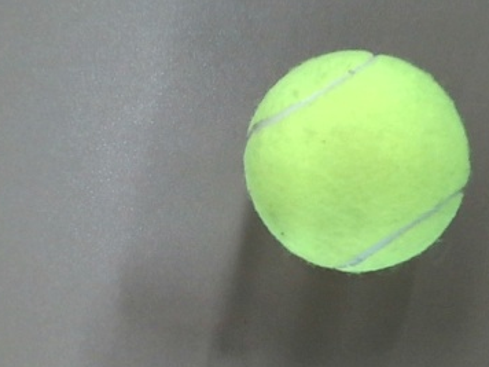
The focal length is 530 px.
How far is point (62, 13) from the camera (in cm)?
18.9
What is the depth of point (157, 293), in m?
0.198
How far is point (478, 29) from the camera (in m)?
0.187
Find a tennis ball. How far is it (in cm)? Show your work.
Position in the image: (356, 150)
Endpoints: (248, 141), (466, 182)
Apparent size = √((466 - 248)² + (182 - 141)²) = 222 px
True size ≈ 6.3 cm
Depth = focal length · true size / apparent size = 530 · 6.3 / 222 = 15.0 cm
